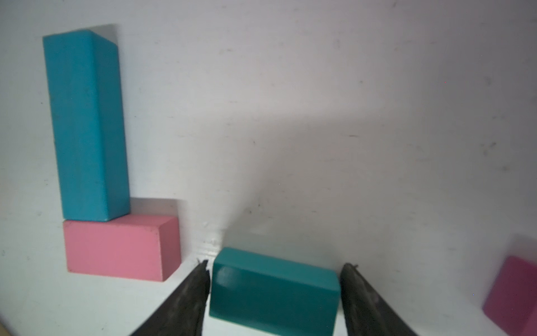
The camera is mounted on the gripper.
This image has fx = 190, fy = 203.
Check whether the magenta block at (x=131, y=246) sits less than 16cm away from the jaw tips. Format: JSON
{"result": true}
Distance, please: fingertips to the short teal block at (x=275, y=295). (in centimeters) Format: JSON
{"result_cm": 1.0}
